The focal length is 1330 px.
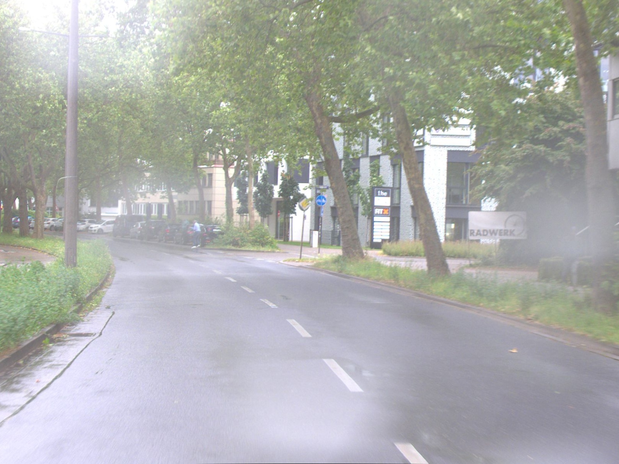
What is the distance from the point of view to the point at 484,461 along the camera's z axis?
9.01 m

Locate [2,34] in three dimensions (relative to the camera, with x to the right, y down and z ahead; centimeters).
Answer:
(-1627, -1040, 7008)

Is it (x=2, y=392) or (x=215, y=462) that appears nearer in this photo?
(x=215, y=462)

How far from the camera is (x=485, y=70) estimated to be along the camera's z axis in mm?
30766

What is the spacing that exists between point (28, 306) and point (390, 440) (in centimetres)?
666

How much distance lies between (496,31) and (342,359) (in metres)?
17.0

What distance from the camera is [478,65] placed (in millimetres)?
29869

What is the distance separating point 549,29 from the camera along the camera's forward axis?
29.4 m

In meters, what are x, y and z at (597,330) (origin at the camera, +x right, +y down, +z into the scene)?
(4.04, 1.37, 18.60)

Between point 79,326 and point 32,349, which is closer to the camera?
point 32,349

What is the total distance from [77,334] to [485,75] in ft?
49.1

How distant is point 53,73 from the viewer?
235 ft

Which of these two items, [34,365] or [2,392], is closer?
[2,392]

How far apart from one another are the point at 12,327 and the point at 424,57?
1818 centimetres

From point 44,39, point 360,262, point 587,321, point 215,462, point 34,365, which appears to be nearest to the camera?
point 215,462

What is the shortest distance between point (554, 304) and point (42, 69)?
52.6 metres

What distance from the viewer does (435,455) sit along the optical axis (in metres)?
9.09

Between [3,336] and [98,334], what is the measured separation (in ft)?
18.7

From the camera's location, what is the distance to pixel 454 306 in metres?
25.5

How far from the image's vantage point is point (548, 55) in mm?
29768

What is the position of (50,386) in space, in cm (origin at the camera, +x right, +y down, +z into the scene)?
(-245, 145, 1252)

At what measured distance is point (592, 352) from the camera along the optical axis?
17.1 metres

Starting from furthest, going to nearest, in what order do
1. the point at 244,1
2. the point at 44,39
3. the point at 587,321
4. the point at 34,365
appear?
1. the point at 44,39
2. the point at 244,1
3. the point at 587,321
4. the point at 34,365
